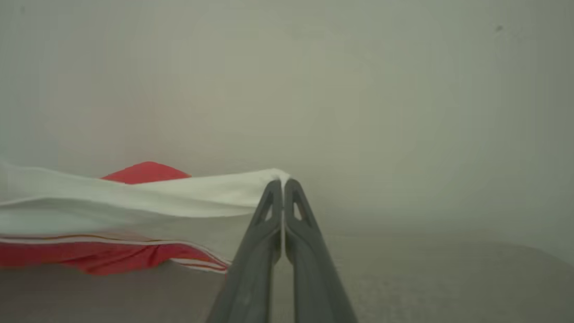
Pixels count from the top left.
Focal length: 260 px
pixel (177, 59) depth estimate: 34 centimeters
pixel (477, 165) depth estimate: 35 centimeters
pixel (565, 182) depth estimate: 34 centimeters
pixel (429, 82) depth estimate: 31 centimeters
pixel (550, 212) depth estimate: 37 centimeters
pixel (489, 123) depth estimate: 32 centimeters
